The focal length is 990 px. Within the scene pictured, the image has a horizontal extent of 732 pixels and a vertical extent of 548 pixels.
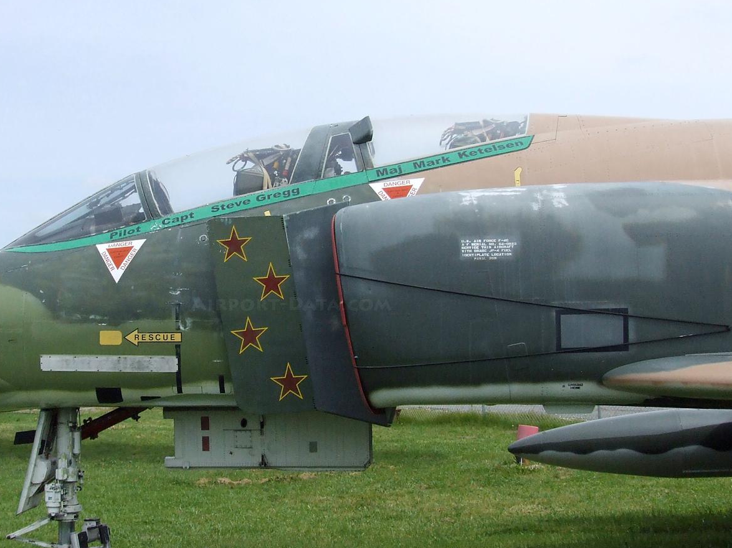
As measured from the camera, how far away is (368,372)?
619 cm

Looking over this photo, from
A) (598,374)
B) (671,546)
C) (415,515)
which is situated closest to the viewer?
(598,374)

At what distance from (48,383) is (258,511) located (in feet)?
15.0

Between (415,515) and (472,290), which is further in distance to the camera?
(415,515)

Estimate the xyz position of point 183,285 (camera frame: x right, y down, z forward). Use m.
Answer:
(-1.19, 0.08, 6.39)

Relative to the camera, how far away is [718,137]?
696 centimetres

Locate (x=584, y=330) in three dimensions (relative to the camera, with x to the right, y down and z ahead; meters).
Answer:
(1.31, 0.34, 6.06)

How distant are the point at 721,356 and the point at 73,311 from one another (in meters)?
4.03

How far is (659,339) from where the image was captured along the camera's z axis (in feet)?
19.8

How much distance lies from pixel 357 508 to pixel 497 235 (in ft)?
17.9

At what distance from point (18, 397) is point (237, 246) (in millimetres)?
1817

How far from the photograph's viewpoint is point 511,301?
6.09 metres

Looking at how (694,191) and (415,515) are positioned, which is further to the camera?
(415,515)

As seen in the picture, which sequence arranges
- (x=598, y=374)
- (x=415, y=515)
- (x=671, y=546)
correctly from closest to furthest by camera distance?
(x=598, y=374), (x=671, y=546), (x=415, y=515)

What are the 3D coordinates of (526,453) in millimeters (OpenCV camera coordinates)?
(1506, 1689, 9390)

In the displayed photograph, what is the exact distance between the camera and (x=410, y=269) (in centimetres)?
611

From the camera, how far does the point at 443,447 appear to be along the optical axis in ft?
54.5

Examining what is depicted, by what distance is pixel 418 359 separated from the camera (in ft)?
20.1

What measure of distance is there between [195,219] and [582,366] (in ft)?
8.76

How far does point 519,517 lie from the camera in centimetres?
1011

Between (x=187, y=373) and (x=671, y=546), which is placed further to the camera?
(x=671, y=546)

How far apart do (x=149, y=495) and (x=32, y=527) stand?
5131 millimetres

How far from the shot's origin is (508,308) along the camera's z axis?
6.09 metres
